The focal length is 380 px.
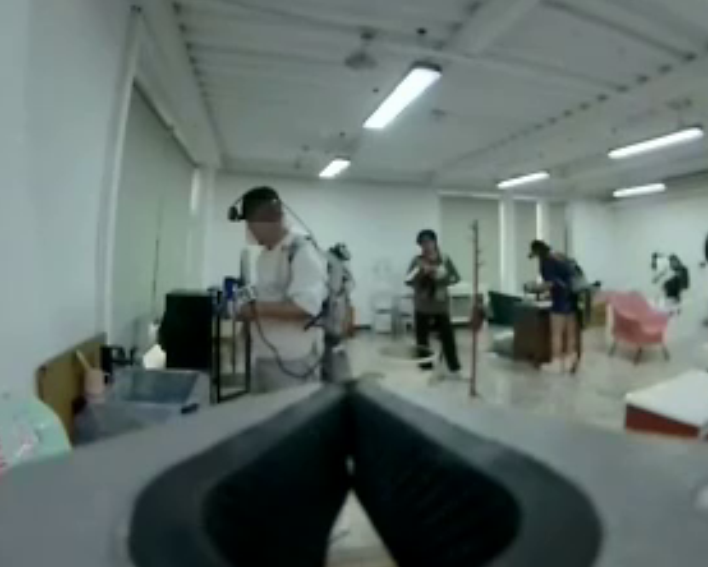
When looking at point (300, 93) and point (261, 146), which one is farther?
point (261, 146)

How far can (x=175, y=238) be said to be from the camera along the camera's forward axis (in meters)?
3.92

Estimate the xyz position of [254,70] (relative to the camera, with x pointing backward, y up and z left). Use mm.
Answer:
(-2667, 1673, 799)

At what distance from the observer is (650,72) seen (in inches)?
93.42

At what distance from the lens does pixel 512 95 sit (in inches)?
121.83

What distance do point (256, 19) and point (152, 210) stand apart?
72.38 inches

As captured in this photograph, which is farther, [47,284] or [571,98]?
[571,98]

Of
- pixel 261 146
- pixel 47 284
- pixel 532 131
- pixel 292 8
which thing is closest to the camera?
pixel 47 284

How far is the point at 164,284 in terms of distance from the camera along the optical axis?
361.1cm

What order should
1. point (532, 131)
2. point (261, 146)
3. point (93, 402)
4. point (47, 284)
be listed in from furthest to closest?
point (261, 146), point (532, 131), point (93, 402), point (47, 284)

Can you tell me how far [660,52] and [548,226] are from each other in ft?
10.59

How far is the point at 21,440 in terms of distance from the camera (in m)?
0.38

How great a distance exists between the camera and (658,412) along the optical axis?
57.12 inches

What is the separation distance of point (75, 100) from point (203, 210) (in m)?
3.36

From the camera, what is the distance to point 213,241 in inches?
179.06

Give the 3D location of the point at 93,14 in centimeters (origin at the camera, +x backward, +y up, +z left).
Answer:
(-109.8, 103.0, 106.5)

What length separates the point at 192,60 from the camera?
247.8 centimetres

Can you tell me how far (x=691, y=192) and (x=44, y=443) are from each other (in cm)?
622.5

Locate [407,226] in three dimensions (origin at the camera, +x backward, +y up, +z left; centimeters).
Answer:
(-508.4, 75.5, -72.3)

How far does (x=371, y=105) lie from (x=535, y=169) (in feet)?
8.41

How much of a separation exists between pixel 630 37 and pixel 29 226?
3.40 m

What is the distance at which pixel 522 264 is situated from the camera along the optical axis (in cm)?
527.0

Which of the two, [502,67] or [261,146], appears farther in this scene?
[261,146]
